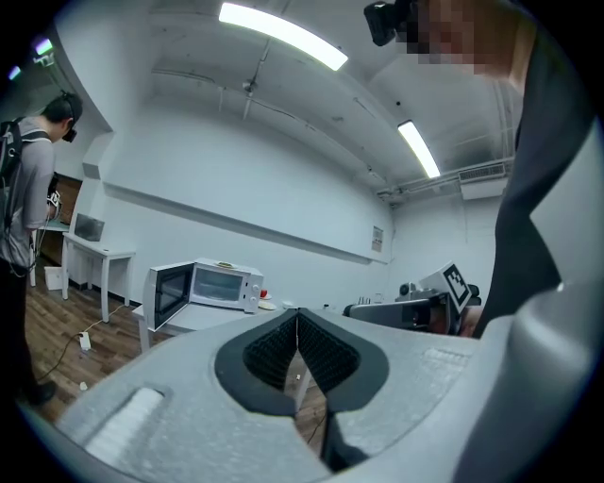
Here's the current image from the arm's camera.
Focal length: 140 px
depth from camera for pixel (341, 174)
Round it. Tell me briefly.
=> 265 cm.
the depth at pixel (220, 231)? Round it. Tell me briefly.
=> I'd estimate 177 cm.
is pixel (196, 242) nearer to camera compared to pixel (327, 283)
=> Yes
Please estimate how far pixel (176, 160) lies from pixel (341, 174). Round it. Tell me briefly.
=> Approximately 276 cm.
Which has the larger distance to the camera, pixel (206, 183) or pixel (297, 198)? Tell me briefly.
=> That would be pixel (297, 198).
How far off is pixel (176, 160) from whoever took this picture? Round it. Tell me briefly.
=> Pixel (176, 160) sits about 137 cm away.
